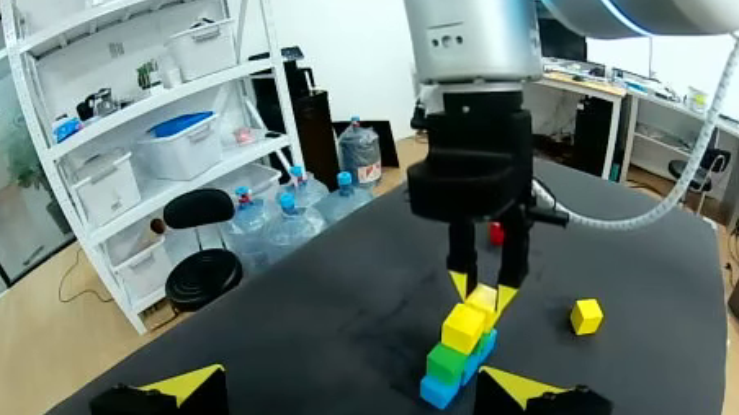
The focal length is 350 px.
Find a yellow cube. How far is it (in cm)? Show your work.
Pixel: (461, 329)
Edge pixels: (452, 349), (472, 309)
Size in pixels = √((472 - 452)² + (349 - 309)²) = 45 px
Actual size ≈ 4.0 cm
Distance = focal length · actual size / size in pixels = 350 · 4.0 / 45 = 31.1 cm
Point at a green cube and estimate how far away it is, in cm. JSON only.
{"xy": [448, 361], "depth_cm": 29.1}
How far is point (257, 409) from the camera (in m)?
0.336
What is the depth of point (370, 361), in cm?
37.4
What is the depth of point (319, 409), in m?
0.331
